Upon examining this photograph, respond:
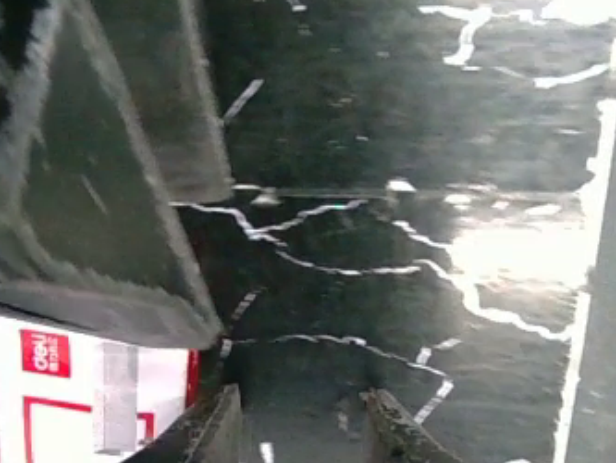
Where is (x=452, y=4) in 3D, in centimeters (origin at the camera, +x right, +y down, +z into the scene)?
(2.5, -3.8, 12.7)

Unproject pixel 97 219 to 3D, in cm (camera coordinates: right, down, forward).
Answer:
(-1.8, -0.1, 6.2)

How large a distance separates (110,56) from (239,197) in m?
0.075

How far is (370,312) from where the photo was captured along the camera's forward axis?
5.69 inches

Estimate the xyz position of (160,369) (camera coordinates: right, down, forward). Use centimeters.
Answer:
(-2.9, 2.7, 13.8)

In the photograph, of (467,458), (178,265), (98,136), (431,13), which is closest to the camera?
(98,136)

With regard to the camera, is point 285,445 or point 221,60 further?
point 285,445

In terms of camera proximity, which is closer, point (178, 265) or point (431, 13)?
point (178, 265)

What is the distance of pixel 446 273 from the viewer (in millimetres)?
141

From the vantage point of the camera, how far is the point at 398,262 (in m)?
0.141

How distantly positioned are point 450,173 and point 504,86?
0.70 inches

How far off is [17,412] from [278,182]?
72mm

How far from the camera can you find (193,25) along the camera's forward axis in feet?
0.339

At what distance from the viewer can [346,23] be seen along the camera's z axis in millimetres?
129

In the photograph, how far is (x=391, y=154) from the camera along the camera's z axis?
0.444 feet

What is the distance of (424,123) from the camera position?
133 millimetres

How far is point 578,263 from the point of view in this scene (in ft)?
0.458

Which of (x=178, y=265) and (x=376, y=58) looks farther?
(x=376, y=58)

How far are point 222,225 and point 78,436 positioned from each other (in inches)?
2.09

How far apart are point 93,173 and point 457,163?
87mm

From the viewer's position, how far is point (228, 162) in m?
0.137

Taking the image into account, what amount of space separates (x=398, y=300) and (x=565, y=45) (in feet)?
0.181

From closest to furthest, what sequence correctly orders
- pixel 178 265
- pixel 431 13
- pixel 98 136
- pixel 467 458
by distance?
pixel 98 136 → pixel 178 265 → pixel 431 13 → pixel 467 458
